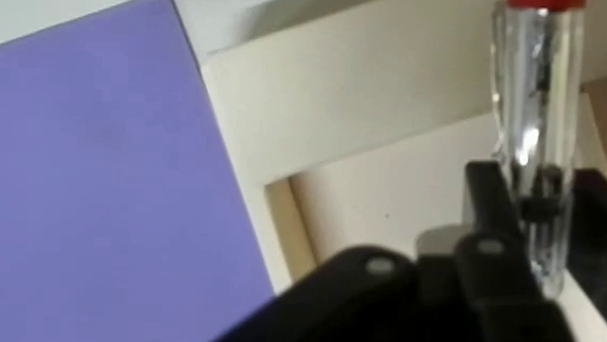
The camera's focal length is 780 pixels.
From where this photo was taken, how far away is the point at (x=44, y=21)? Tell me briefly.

Maybe 0.233 m.

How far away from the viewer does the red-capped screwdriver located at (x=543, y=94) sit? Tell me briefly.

Close to 0.149 m.

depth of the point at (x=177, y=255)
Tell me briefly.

Depth: 0.241 m.

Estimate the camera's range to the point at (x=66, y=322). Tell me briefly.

Maybe 0.251 m.

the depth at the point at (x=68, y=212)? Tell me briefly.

0.244 m from the camera.

